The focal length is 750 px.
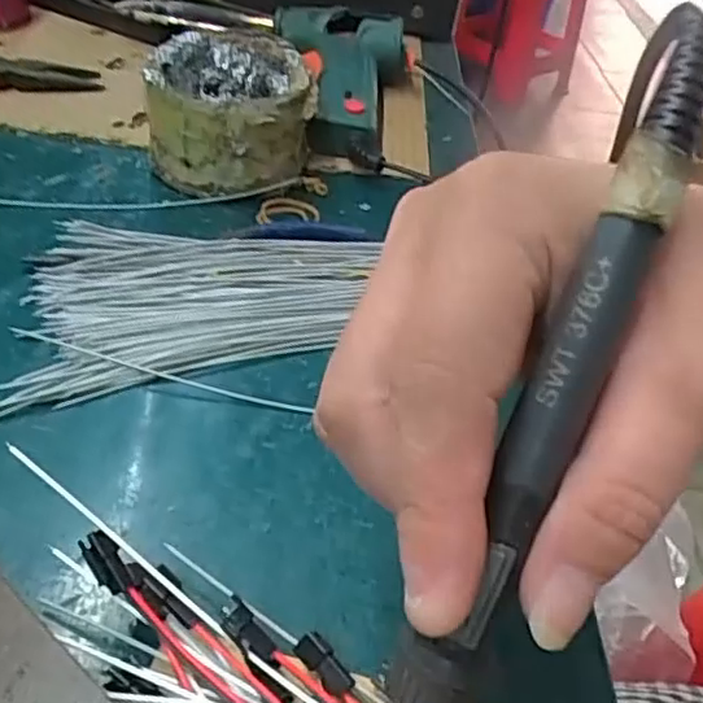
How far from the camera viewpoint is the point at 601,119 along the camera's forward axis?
2.448m

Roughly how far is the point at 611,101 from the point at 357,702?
8.950 feet

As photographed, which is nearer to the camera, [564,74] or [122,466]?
[122,466]

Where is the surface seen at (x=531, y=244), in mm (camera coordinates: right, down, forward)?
(34, -20, 144)

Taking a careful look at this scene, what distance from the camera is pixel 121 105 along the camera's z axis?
1.520 ft

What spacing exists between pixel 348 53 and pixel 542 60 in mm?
2384

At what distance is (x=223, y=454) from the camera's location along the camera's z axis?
27.9 cm

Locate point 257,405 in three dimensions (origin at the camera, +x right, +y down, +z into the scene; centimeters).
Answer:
(-3.7, 2.1, 29.6)

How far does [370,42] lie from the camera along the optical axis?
0.497 meters

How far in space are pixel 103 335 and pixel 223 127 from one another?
0.417 ft

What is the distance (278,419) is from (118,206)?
0.168 m

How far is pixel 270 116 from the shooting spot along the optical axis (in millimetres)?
374

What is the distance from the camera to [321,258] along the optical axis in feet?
1.171

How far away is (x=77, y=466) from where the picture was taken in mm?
267

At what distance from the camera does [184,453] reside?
276 millimetres

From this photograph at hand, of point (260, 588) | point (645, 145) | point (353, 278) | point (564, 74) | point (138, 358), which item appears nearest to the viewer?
point (645, 145)

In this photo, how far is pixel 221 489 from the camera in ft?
0.873

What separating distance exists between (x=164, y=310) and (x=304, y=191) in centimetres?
13.1

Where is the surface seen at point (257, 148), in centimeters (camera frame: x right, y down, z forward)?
(-4.8, -10.4, 38.6)

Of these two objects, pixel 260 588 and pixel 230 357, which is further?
pixel 230 357

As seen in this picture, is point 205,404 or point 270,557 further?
point 205,404

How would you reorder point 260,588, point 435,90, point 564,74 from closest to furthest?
point 260,588, point 435,90, point 564,74

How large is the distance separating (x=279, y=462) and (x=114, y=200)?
0.635 feet
